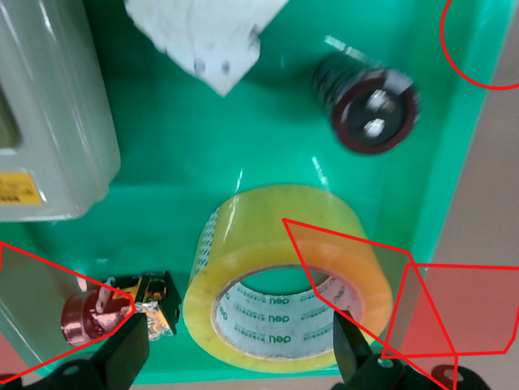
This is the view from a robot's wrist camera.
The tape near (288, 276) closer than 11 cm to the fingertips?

yep

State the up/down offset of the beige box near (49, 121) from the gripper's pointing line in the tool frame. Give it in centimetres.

up 9.3 cm

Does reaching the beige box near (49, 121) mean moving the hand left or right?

left

